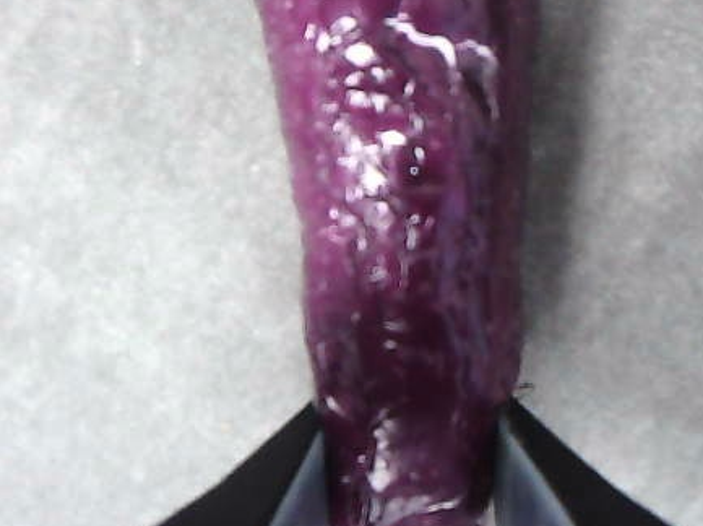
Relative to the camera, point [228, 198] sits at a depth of 14.6 cm.
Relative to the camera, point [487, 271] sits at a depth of 10.6 cm.
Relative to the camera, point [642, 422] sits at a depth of 13.5 cm.
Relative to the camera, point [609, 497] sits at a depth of 9.1 cm.
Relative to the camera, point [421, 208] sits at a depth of 10.0 cm.
